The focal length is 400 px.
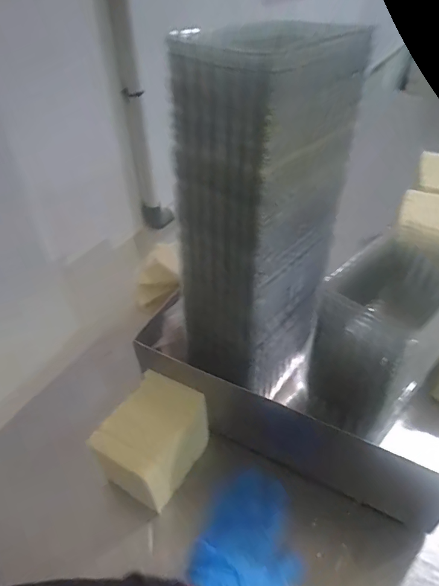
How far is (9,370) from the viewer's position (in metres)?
0.758

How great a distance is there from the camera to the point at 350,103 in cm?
40.9

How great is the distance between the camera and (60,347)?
2.553 feet

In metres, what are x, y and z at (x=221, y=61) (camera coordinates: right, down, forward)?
(0.001, -0.176, 0.306)

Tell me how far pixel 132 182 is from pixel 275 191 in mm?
670

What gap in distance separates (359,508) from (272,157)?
0.446m

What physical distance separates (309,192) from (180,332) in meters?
0.295

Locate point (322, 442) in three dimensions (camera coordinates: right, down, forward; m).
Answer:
(0.137, 0.197, 0.531)

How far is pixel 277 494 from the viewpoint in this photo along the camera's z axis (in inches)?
20.37

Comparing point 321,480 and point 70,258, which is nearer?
point 321,480

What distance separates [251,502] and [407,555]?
191 millimetres

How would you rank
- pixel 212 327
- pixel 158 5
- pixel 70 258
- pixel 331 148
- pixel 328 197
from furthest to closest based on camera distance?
pixel 70 258 → pixel 158 5 → pixel 212 327 → pixel 328 197 → pixel 331 148

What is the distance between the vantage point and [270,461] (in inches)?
21.44

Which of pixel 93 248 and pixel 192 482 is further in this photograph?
pixel 93 248

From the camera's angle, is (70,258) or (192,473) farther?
(70,258)

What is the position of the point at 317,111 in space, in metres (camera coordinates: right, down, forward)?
(0.089, -0.165, 0.365)

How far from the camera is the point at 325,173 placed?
0.420m

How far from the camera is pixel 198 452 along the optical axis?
55.8cm

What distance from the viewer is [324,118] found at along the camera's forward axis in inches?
14.93

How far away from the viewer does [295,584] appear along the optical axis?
1.485 feet

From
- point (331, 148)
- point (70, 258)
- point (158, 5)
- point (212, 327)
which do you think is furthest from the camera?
point (70, 258)

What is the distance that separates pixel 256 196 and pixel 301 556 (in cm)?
41.6

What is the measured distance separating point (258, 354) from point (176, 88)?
1.010 ft
